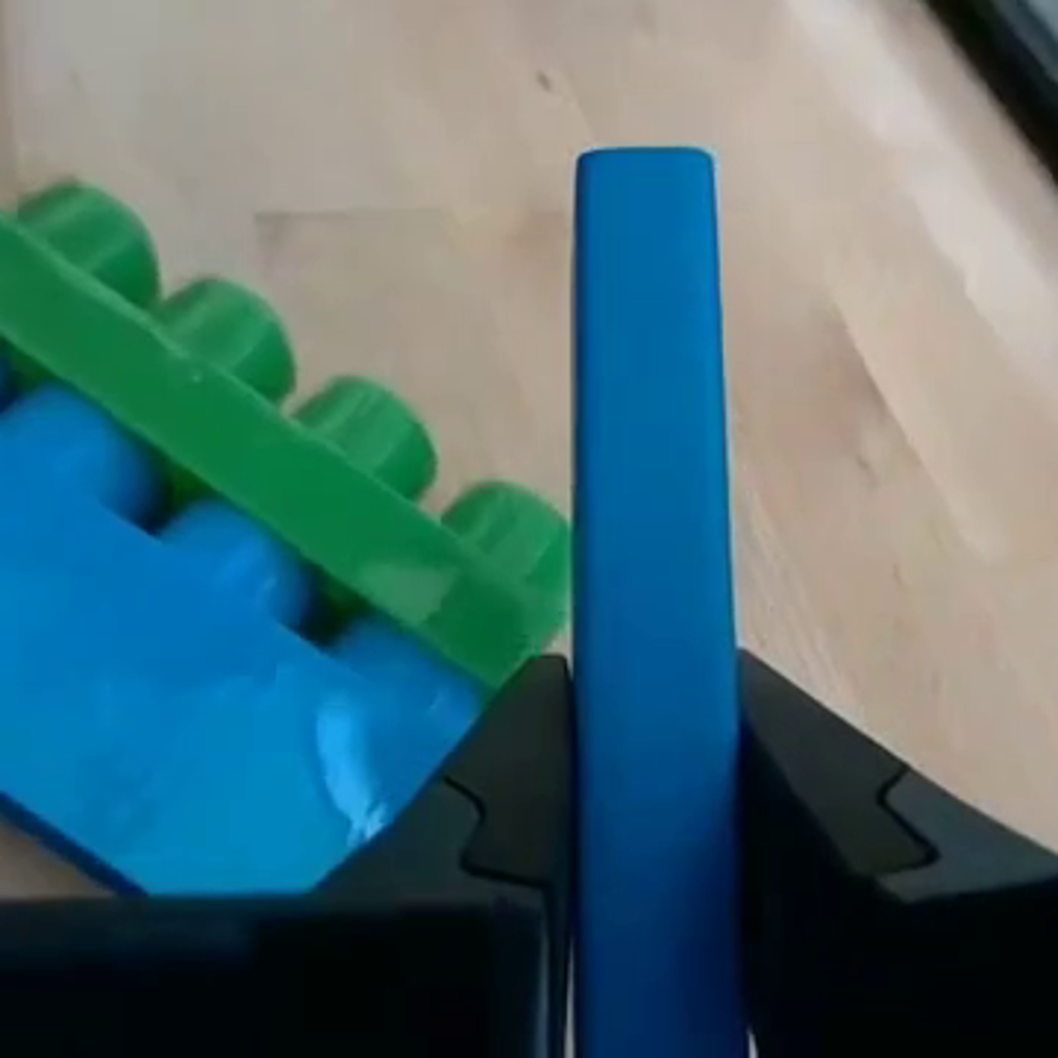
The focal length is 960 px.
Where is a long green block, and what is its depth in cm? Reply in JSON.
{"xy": [48, 268], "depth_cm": 15.0}
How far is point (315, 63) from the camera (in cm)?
24.0
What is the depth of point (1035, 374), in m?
0.257
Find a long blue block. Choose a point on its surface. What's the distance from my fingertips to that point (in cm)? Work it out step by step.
Where the fingertips would meet: pixel (637, 699), depth ≈ 10.9 cm
Long blue block: pixel (656, 633), depth ≈ 8.6 cm
Forward = object depth - fingertip depth = 8.6 - 10.9 = -2.3 cm
Right of the fingertips ≈ 0.0 cm
Down from the fingertips ≈ -1.0 cm
Distance = √(forward² + right² + down²) = √((-2.3)² + 0.0² + (-1.0)²) = 2.5 cm
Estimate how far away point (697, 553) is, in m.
0.088
